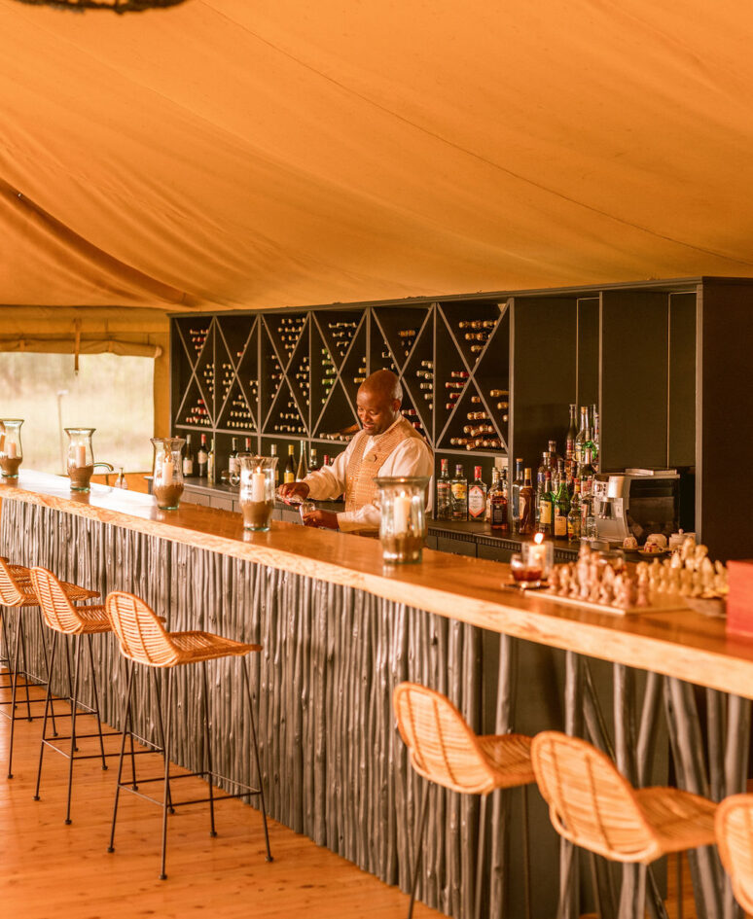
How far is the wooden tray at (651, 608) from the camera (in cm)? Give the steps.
Edges: (525, 595), (687, 603)
Physical size ~ 38.7 cm
Apparent size = sqrt((687 - 525)**2 + (603 - 595)**2) = 162 px
Focal length ~ 1180 px
Depth = focal length * physical size / apparent size = 1180 * 38.7 / 162 = 281.9 cm
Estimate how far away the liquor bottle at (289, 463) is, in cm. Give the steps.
Edges: (292, 444), (288, 483)
Physical size ~ 26.7 cm
Apparent size = sqrt((292 - 288)**2 + (483 - 444)**2) = 39 px
Depth = focal length * physical size / apparent size = 1180 * 26.7 / 39 = 807.8 cm
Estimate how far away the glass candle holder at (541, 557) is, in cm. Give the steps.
Edges: (542, 534), (542, 580)
Physical size ~ 11.9 cm
Apparent size = 580 - 534 = 46 px
Depth = focal length * physical size / apparent size = 1180 * 11.9 / 46 = 305.3 cm
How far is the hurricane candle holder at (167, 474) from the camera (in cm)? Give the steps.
Edges: (167, 438), (167, 510)
Physical size ~ 30.1 cm
Apparent size = 510 - 438 = 72 px
Depth = focal length * physical size / apparent size = 1180 * 30.1 / 72 = 493.3 cm
